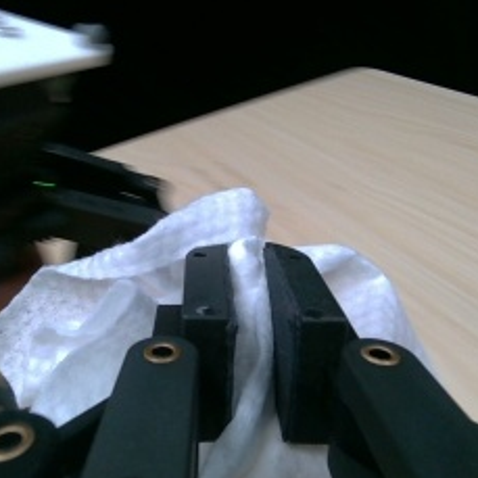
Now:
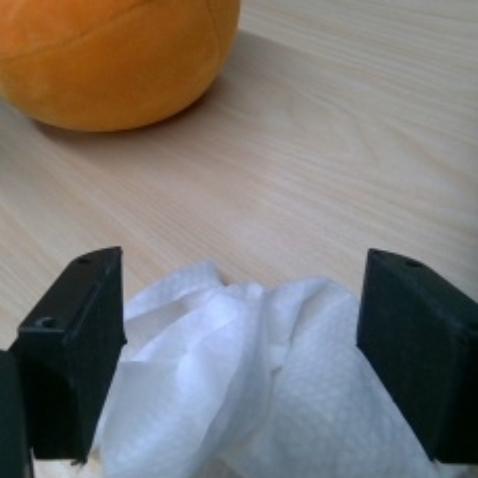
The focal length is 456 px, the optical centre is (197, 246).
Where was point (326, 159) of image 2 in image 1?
out of view
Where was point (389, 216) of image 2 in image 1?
out of view
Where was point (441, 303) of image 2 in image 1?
on the gripper
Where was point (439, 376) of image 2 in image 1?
on the gripper
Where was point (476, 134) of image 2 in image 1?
out of view
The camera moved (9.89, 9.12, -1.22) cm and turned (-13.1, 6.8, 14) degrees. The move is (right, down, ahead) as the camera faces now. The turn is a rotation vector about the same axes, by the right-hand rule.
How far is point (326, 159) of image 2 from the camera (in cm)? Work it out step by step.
Match in image 1: out of view, so can't triangulate
Estimated depth ≈ 20.7 cm
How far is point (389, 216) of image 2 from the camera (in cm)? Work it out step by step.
Match in image 1: out of view, so can't triangulate
Estimated depth ≈ 18.2 cm
